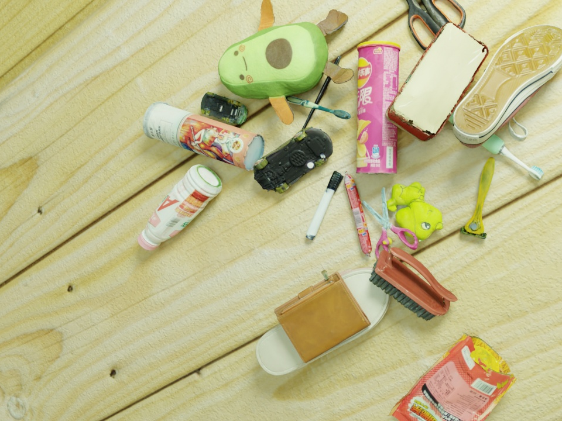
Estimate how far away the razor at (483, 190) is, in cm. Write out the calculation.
Opposite edges: (489, 157), (478, 237)
Actual size parallel to the image plane ≈ 13.2 cm
Apparent size = √((489 - 478)² + (237 - 157)²) = 81 px
Focal length ≈ 540 px
Distance = focal length × actual size / apparent size = 540 × 13.2 / 81 = 88.0 cm
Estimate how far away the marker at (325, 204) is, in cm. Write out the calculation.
Opposite edges: (339, 172), (308, 239)
Actual size parallel to the image plane ≈ 13.0 cm
Apparent size = √((339 - 308)² + (239 - 172)²) = 74 px
Distance = focal length × actual size / apparent size = 540 × 13.0 / 74 = 94.9 cm
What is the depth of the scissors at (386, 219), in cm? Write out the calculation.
Opposite edges: (362, 200), (378, 258)
Actual size parallel to the image plane ≈ 10.1 cm
Apparent size = √((378 - 362)² + (258 - 200)²) = 60 px
Distance = focal length × actual size / apparent size = 540 × 10.1 / 60 = 90.9 cm
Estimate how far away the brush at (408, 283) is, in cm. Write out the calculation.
Opposite edges: (378, 257), (448, 309)
Actual size parallel to the image plane ≈ 14.4 cm
Apparent size = √((448 - 378)² + (309 - 257)²) = 87 px
Distance = focal length × actual size / apparent size = 540 × 14.4 / 87 = 89.4 cm
